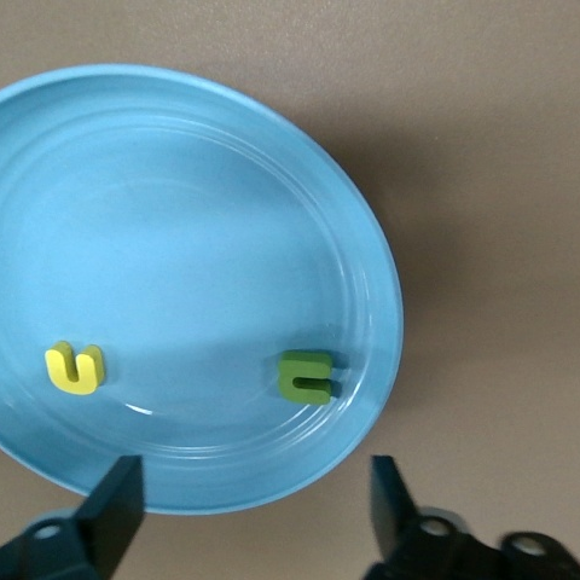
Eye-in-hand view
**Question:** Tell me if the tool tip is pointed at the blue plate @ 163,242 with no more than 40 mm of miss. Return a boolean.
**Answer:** False

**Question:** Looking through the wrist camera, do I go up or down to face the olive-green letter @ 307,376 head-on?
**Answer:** Up

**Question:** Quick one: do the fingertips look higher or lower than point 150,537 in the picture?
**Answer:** Higher

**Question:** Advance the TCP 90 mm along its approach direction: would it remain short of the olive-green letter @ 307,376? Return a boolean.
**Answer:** False

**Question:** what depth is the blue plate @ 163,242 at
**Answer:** 189 mm

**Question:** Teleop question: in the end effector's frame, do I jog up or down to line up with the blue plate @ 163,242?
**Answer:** Up

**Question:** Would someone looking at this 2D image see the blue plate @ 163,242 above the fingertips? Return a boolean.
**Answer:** True

